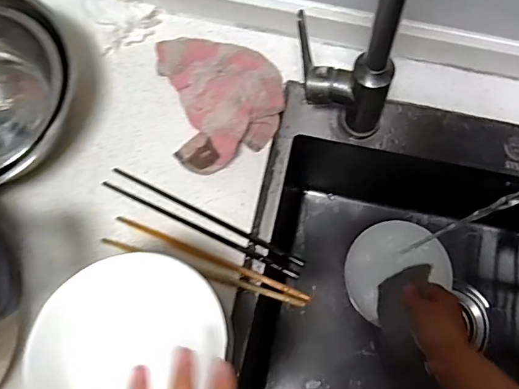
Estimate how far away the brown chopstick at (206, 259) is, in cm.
50.3
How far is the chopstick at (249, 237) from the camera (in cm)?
51.6
